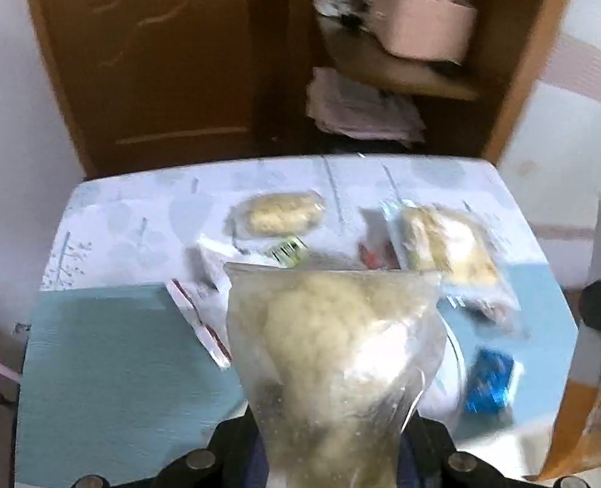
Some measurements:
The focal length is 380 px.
### Depth of pixel (424, 233) from the viewer (centimetres)? Just the number.
37.5

### Is the distance from the camera to pixel (543, 445) greater than the distance to pixel (229, 32)? Return a boolean.
false

### Tell me: pixel (64, 245) or pixel (474, 9), which is nearer the camera?
pixel (64, 245)

### Depth to pixel (257, 172), please. [centimetres] Just the number.
51.7

### Checking: how far is pixel (424, 233) from pixel (229, 32) (centimetres)? Just the number.
102.8

### Guess how far pixel (519, 402) is from the lens. [centimetres] Just the number.
31.6

### Checking: how far is pixel (519, 402) from pixel (257, 172) (centimetres)? Just the number.
43.5

